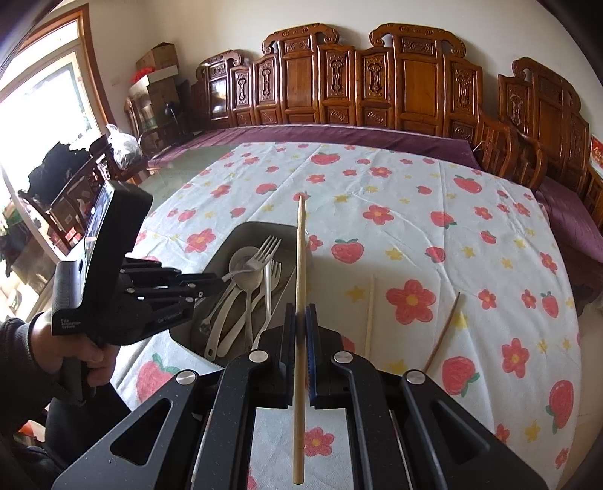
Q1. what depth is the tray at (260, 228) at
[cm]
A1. 35.0

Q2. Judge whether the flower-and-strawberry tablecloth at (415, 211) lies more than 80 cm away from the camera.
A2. No.

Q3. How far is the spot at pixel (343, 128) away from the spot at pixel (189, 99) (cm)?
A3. 146.3

